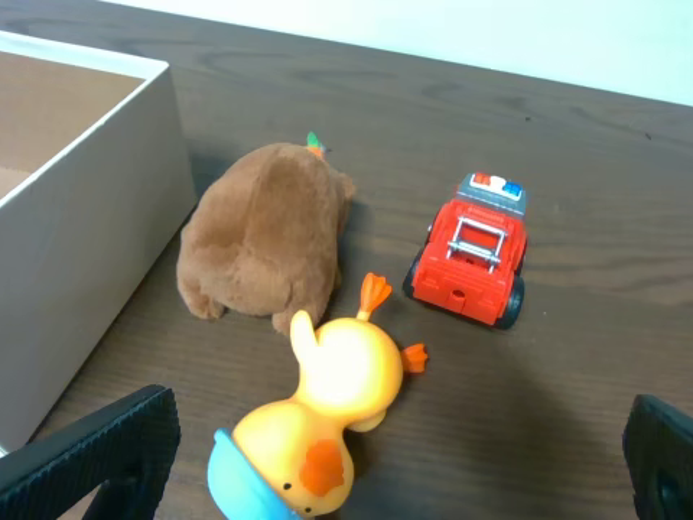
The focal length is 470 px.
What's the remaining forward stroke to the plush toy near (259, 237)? approximately 14.2cm
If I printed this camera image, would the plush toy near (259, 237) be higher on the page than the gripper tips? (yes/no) yes
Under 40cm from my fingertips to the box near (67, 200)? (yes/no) yes
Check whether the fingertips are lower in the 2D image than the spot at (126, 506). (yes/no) no
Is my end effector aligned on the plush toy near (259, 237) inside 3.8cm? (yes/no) no
